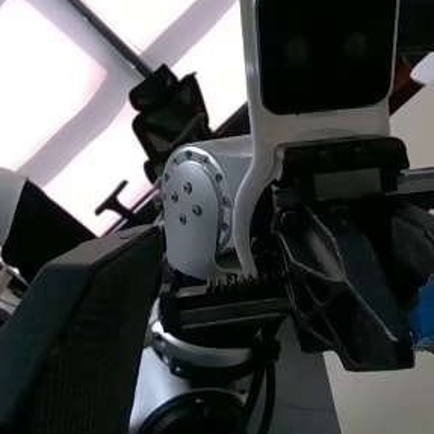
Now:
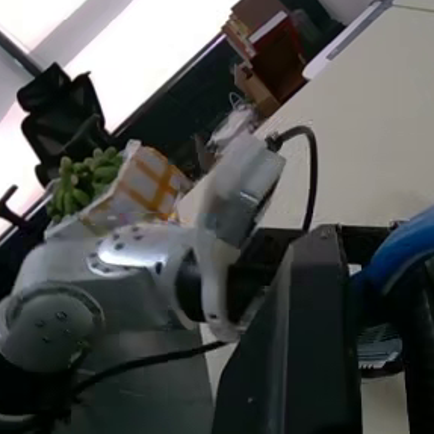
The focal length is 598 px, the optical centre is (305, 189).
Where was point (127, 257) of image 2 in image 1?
moved
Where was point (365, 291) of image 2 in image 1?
on the gripper
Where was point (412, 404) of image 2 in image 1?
on the gripper
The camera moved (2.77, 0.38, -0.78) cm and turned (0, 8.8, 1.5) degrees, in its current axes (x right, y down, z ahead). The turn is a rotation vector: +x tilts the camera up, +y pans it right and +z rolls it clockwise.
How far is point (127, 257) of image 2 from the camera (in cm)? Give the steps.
Same point in image 1: it moved, so can't triangulate
Estimated depth ≈ 34.2 cm
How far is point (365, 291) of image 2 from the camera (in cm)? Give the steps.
Same point in image 1: it moves with the camera, so can't triangulate
Estimated depth ≈ 8.3 cm
